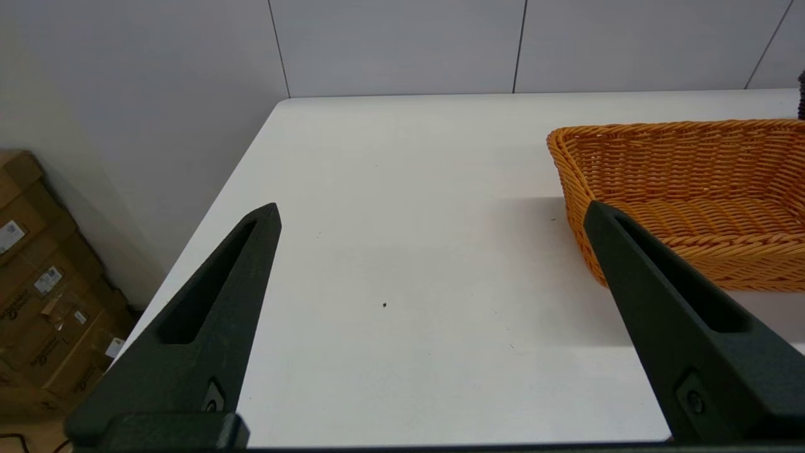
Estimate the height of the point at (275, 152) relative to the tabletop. Its height is 0 cm.
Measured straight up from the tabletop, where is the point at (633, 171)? It's 5 cm up.
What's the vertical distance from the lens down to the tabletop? The camera is at 29 cm.
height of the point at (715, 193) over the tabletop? Its height is 2 cm.
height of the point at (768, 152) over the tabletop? It's 7 cm up.
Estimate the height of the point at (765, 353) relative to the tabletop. Its height is 23 cm.
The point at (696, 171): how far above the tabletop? Its height is 5 cm.
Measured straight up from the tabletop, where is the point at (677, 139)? Its height is 8 cm.
